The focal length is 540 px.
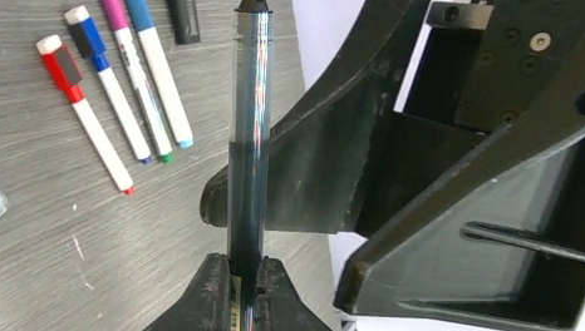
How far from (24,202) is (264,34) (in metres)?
0.231

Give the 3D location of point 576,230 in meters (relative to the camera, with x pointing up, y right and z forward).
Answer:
(-0.018, 0.077, 0.153)

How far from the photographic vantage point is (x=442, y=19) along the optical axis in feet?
0.670

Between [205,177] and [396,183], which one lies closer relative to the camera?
[396,183]

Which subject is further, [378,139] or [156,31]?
[156,31]

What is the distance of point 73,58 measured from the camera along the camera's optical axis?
33.5cm

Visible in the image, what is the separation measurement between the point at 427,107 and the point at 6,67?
0.226 m

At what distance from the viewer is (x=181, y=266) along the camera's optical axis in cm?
41.6

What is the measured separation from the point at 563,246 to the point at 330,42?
52.1 centimetres

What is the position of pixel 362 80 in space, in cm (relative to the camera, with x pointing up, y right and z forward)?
(2.8, 2.3, 18.5)

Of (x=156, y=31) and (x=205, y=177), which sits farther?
(x=205, y=177)

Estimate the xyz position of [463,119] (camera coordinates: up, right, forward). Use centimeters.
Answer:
(1.5, 5.6, 18.6)

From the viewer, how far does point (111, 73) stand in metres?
0.351

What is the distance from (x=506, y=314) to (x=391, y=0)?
114mm

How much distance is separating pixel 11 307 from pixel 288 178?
0.654 feet

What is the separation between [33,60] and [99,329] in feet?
0.561

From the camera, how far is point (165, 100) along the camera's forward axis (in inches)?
15.95

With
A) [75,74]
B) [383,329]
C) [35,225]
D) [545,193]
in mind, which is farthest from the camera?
[383,329]

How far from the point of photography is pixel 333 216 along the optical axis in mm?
198

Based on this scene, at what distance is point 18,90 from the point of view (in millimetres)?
296

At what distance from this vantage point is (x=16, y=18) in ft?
0.983

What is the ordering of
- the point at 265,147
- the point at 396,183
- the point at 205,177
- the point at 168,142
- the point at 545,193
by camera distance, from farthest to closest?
the point at 205,177
the point at 168,142
the point at 396,183
the point at 545,193
the point at 265,147

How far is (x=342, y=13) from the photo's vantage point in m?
0.634
